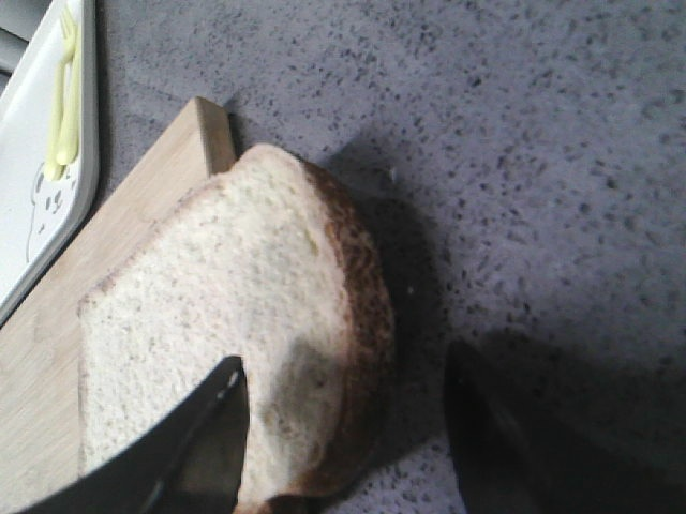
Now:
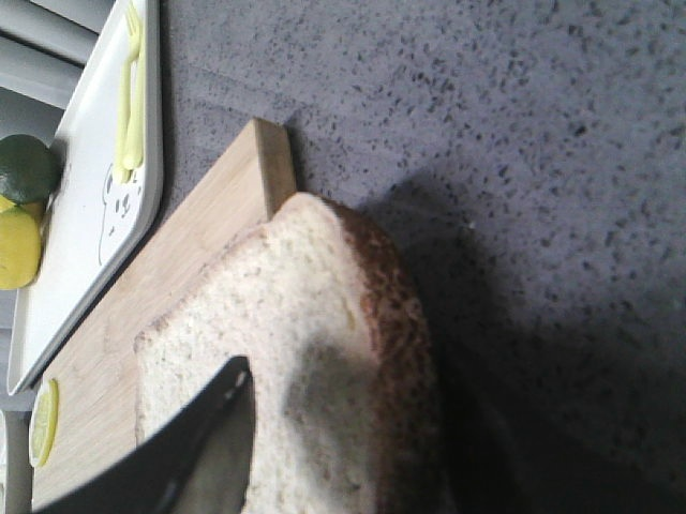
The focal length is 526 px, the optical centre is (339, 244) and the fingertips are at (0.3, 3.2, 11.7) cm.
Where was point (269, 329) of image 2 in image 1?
[228, 267]
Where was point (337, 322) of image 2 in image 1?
[300, 251]
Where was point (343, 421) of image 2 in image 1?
[309, 330]
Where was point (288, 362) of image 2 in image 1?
[250, 293]
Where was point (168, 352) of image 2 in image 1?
[115, 309]
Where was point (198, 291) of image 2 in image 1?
[148, 247]
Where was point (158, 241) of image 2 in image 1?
[95, 224]
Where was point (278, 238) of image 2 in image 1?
[236, 186]
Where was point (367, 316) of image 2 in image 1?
[331, 240]
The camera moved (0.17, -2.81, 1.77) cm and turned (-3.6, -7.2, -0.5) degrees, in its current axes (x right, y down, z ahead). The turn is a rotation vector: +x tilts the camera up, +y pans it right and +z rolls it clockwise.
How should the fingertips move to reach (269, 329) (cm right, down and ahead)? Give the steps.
Match in image 1: (228, 267)
Lens distortion: small
With the camera's turn undone = (228, 267) rotated by (3.6, 7.2, 0.5) degrees = (296, 233)
Shift in y = 233 - 329 = -96 px
Pixels from centre = 233 - 244 = -11 px
Depth = (focal length · move down - pixels from centre · move ahead) / shift = (526 · (-2.81) - (-11) · 1.77) / (-96) = (-1478.06 - (-19.47)) / (-96) = -1458.59 / (-96) = 15.2 cm
Right of the camera = (x - centre x) · depth / focal length = (269 - 339) · 15.2 / 526 = -2.0 cm
Down from the camera = (y - centre y) · depth / focal length = (329 - 244) · 15.2 / 526 = 2.5 cm
From the fingertips = (right, down, depth) - fingertips = (-2.0, 2.5, 15.2) - (0.3, 3.2, 11.7) = (-2.3, -0.7, 3.5) cm
Would the fingertips close on that exact spot? no
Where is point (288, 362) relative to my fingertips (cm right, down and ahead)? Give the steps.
Match in image 1: (250, 293)
Lens distortion: small
With the camera's turn undone = (250, 293) rotated by (3.6, 7.2, 0.5) degrees = (317, 259)
Shift in y = 259 - 362 = -103 px
Pixels from centre = 259 - 244 = 15 px
Depth = (focal length · move down - pixels from centre · move ahead) / shift = (526 · (-2.81) - 15 · 1.77) / (-103) = (-1478.06 - 26.55) / (-103) = -1504.61 / (-103) = 14.6 cm
Right of the camera = (x - centre x) · depth / focal length = (288 - 339) · 14.6 / 526 = -1.4 cm
Down from the camera = (y - centre y) · depth / focal length = (362 - 244) · 14.6 / 526 = 3.3 cm
From the fingertips = (right, down, depth) - fingertips = (-1.4, 3.3, 14.6) - (0.3, 3.2, 11.7) = (-1.7, 0.1, 2.9) cm
Would the fingertips close on that exact spot? no
